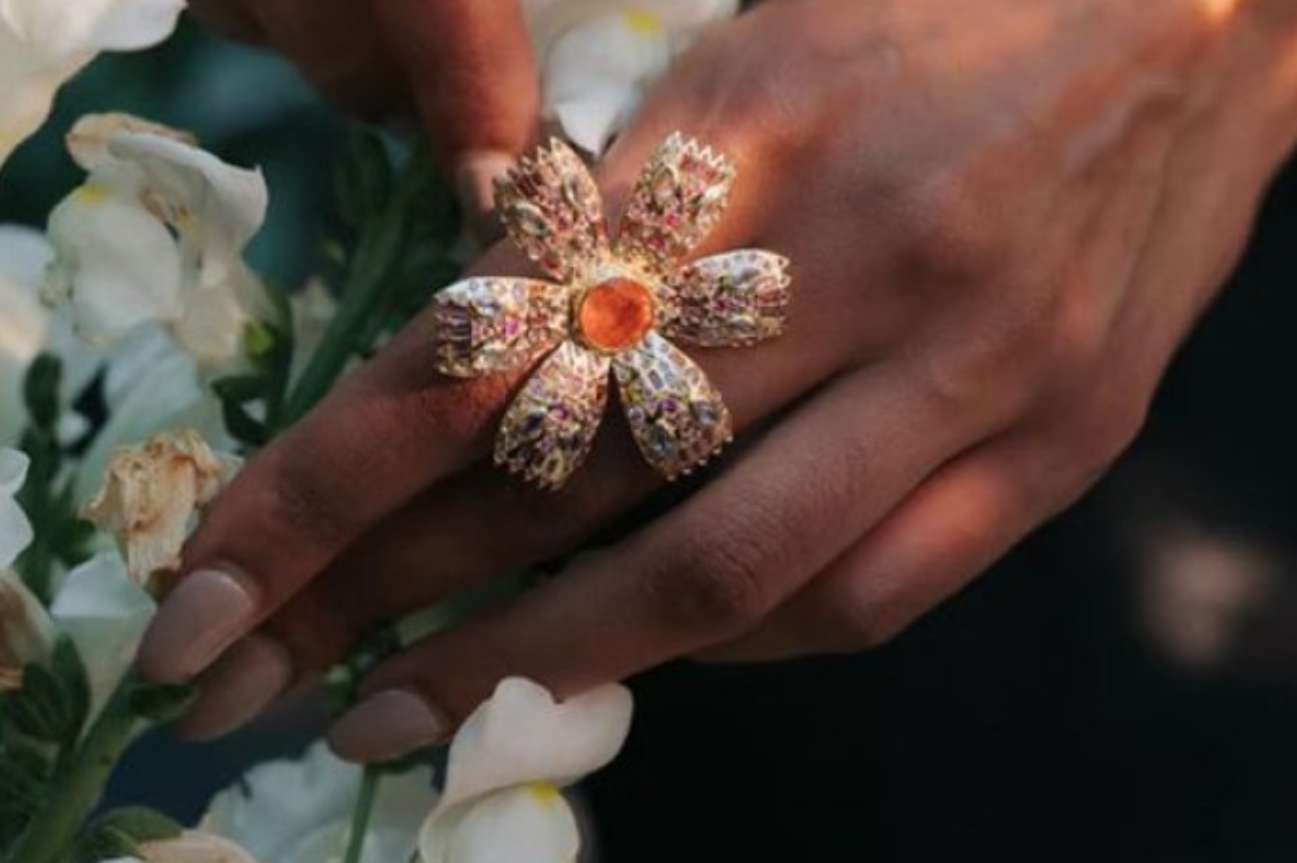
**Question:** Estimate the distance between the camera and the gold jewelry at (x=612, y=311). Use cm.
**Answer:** 54.1

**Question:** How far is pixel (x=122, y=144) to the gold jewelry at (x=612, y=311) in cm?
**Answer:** 6.5

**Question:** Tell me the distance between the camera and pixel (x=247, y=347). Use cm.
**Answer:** 56.0

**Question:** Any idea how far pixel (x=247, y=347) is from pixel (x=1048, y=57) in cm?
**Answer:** 12.0

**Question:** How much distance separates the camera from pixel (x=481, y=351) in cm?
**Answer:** 53.3

